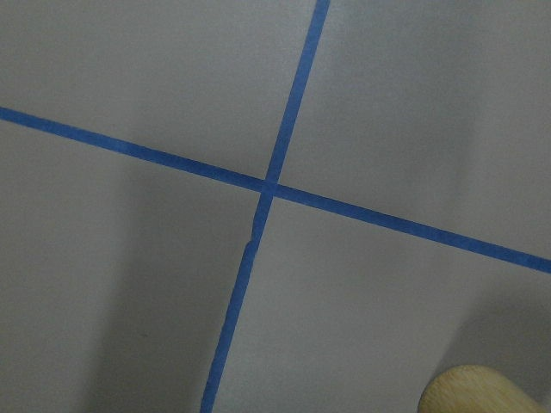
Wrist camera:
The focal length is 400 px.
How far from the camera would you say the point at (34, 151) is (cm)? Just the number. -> 31.4
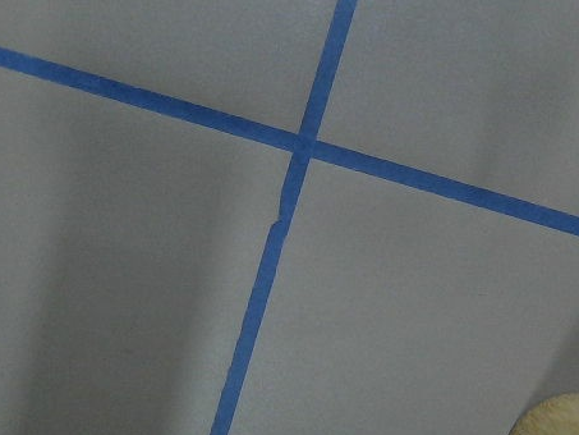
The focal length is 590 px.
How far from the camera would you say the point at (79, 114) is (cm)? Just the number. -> 32.5
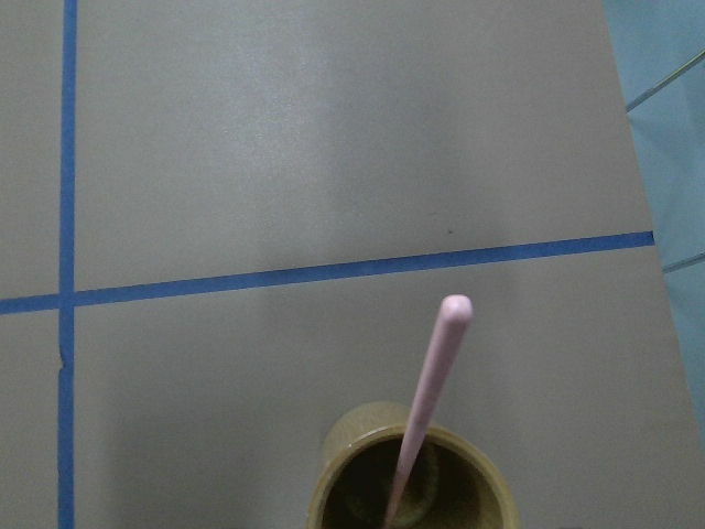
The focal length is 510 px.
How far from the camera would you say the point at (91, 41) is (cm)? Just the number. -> 37.4
